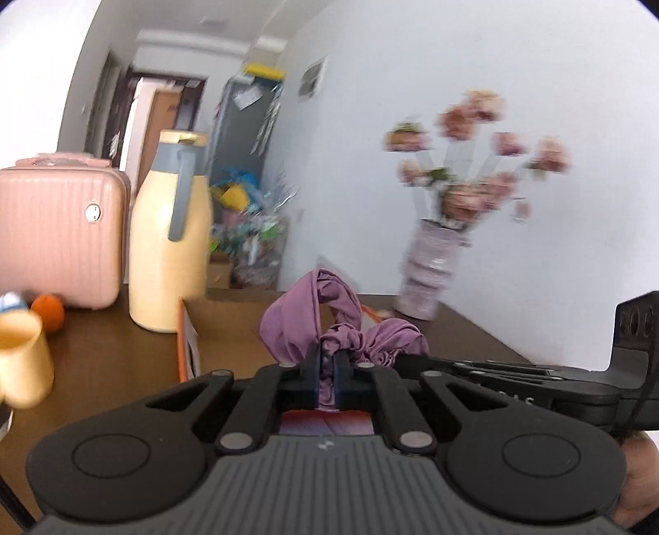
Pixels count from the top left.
Query: Camera distance of the yellow thermos jug located at (x=169, y=247)?
A: 0.3 meters
B: 0.6 meters
C: 0.4 meters
Result: C
Query: Answer this for the image: the point at (x=335, y=43) closer to the camera than the point at (x=143, y=65)?
A: No
B: Yes
Result: B
Query: How far from the camera would you say the point at (x=578, y=158) is?
A: 0.2 meters
B: 0.5 meters
Result: B
Query: What's farther from the viewpoint: the purple cloth located at (x=313, y=324) or the point at (x=202, y=289)?
A: the purple cloth located at (x=313, y=324)
B: the point at (x=202, y=289)
Result: B
Query: Measure the yellow thermos jug located at (x=169, y=247) to the purple cloth located at (x=313, y=324), straight line.
A: 0.3 meters
B: 2.8 meters
C: 1.4 meters
D: 0.7 meters
Result: A
Query: How far off is the point at (x=385, y=276) from whoever took this picture?
A: 0.7 meters
B: 0.4 meters
C: 1.2 meters
D: 0.2 meters
Result: C
